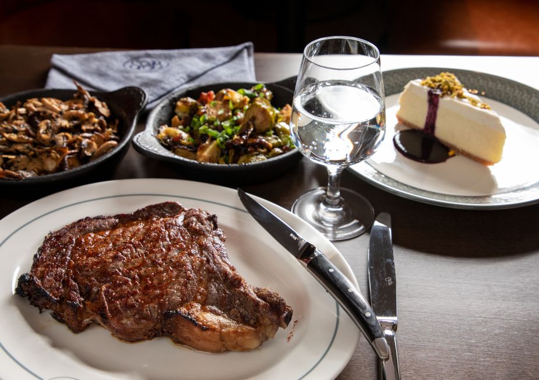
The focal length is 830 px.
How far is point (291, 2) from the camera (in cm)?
125.4
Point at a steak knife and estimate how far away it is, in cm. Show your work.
Position in the image: (323, 274)
Endpoints: (241, 190), (390, 377)
Apparent size = √((390 − 241)² + (377 − 190)²) = 239 px
Actual size ≈ 17.8 cm
Distance from the camera = focal length × actual size / apparent size = 830 × 17.8 / 239 = 61.8 cm
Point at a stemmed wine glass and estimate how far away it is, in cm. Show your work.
Position in the image: (337, 127)
Endpoints: (334, 239), (341, 37)
Apparent size = √((341 − 334)² + (239 − 37)²) = 202 px
Actual size ≈ 16.3 cm
Distance from the camera = focal length × actual size / apparent size = 830 × 16.3 / 202 = 67.0 cm
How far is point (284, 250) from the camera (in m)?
0.669
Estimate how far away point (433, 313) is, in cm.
63.5
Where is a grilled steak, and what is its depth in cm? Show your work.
Position in the image: (151, 281)
Endpoints: (35, 257), (291, 309)
Apparent size = √((291 − 35)² + (309 − 257)²) = 261 px
Actual size ≈ 19.1 cm
Distance from the camera = focal length × actual size / apparent size = 830 × 19.1 / 261 = 60.7 cm
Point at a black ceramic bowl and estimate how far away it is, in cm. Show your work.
Position in the image: (208, 168)
Endpoints: (136, 134), (300, 153)
Apparent size = √((300 − 136)² + (153 − 134)²) = 165 px
Actual size ≈ 14.7 cm
Distance from the camera = focal length × actual size / apparent size = 830 × 14.7 / 165 = 73.9 cm
